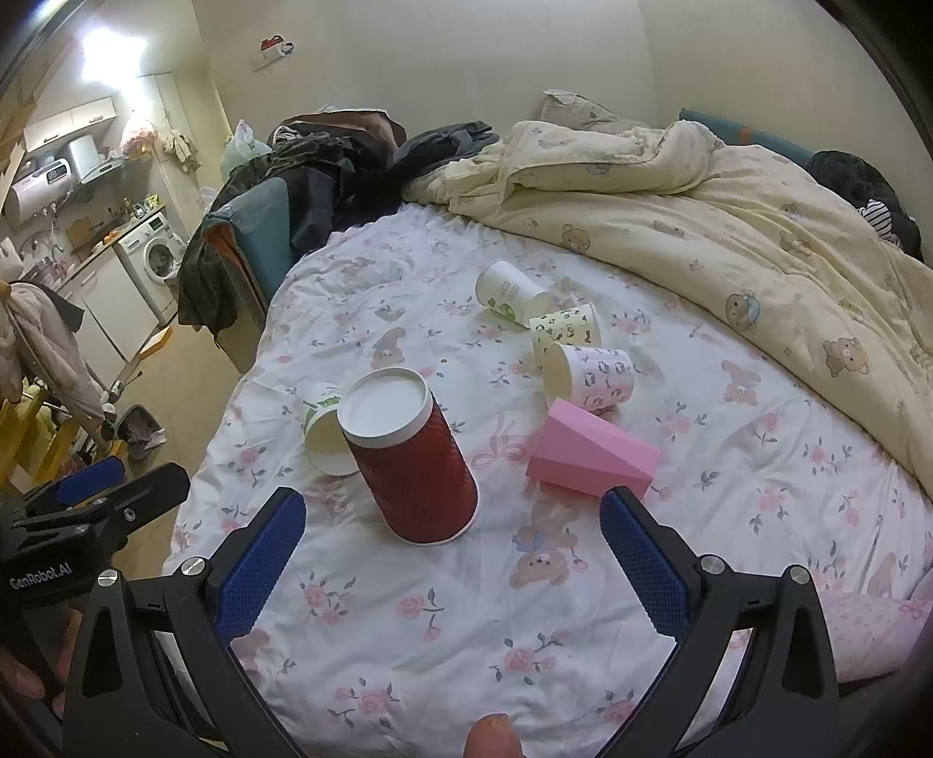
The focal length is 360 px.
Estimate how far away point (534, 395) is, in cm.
35.6
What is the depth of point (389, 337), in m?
0.465
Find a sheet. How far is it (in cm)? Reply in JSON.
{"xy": [380, 646], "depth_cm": 20.5}
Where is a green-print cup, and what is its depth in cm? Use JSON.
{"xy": [503, 288], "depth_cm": 42.7}
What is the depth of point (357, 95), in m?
1.172
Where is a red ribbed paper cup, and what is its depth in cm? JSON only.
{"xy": [413, 467], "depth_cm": 21.3}
